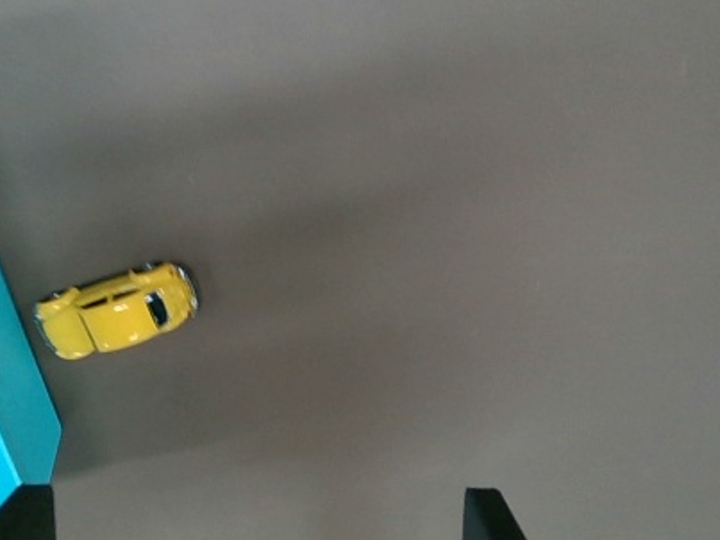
The yellow beetle car width? In millimeters, please. Digits only.
49

Please report the distance between the lens and the yellow beetle car. In millimeters, please. Digits only.
464

Please tell me how long the yellow beetle car is. In millimeters, please. Digits only.
109

